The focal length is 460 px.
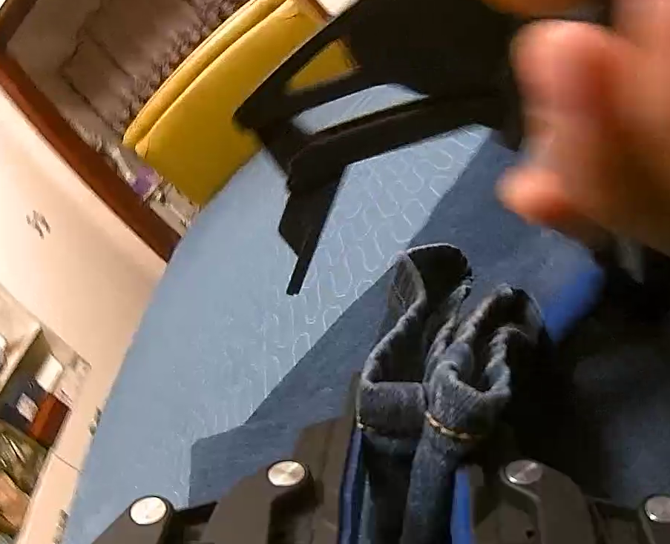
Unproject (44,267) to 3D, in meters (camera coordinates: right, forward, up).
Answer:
(-1.454, 1.934, 0.022)

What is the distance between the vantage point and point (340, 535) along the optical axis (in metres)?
0.07

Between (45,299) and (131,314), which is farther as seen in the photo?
(131,314)

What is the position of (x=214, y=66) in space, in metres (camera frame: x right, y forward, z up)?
(-0.455, 1.492, 0.733)

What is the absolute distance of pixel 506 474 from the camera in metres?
0.07

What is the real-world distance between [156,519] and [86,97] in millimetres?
4640

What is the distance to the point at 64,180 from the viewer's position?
2.43 meters

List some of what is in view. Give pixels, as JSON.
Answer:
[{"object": "pants", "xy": [448, 380]}, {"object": "bed", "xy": [277, 321]}]

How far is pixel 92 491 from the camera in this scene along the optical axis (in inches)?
23.88

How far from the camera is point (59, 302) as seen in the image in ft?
6.24

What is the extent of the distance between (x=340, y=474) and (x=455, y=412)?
2.6 centimetres

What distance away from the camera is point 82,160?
2.48 meters

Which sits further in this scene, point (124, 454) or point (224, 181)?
point (224, 181)

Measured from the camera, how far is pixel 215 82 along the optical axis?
1.52 meters

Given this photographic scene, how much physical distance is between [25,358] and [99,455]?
1.27 metres

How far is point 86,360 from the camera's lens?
6.031 feet

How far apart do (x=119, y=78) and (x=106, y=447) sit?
155.13 inches

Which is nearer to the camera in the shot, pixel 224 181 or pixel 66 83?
pixel 224 181
